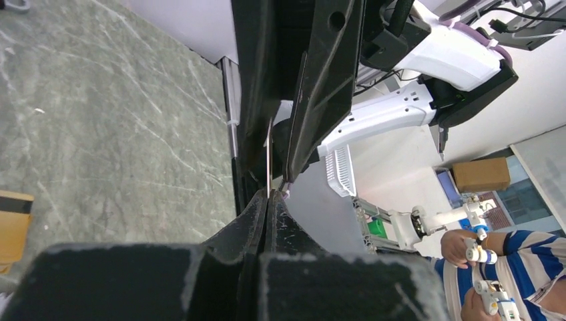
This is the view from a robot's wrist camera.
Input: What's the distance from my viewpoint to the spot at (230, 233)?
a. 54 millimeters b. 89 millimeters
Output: b.
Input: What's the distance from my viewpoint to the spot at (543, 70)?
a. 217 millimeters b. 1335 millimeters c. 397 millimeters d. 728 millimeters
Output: b.
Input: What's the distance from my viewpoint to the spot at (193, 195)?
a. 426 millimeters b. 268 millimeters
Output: a.
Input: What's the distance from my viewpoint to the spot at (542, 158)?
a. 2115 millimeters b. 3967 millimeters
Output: a.
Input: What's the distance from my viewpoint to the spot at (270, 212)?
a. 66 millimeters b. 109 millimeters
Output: b.
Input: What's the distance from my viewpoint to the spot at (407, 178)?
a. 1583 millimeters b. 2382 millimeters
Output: b.
